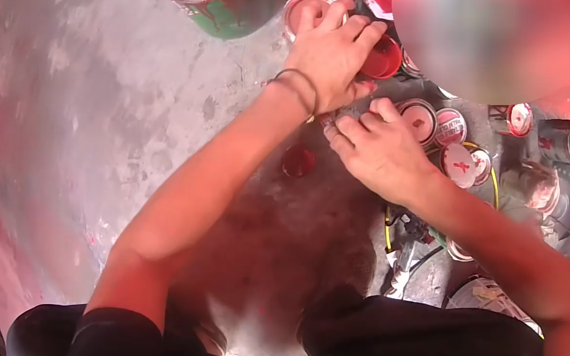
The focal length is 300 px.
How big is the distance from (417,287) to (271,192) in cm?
39.3

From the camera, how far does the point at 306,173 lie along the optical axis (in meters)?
0.554

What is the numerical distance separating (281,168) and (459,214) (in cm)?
34.1

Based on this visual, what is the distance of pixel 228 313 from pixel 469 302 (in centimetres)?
53.4

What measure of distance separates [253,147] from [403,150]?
16.4 cm

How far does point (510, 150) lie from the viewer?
530mm

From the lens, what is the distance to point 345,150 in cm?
35.0

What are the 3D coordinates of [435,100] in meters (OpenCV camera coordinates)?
(0.293, -0.152, 0.519)

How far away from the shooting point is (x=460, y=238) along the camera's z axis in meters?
0.278

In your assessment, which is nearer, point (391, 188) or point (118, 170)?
point (391, 188)

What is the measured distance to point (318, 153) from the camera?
0.545 m

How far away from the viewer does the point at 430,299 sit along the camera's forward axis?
1.963ft

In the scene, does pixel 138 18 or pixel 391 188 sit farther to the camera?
pixel 138 18

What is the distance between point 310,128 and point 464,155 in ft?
0.908

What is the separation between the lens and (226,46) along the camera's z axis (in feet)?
1.732

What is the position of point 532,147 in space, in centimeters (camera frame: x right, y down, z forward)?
(58.0, -6.9, 52.2)

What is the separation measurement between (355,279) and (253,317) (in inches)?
9.64

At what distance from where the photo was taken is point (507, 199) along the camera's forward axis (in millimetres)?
545

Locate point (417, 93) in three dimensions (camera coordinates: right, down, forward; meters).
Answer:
(0.248, -0.160, 0.509)

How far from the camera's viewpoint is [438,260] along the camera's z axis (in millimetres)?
580
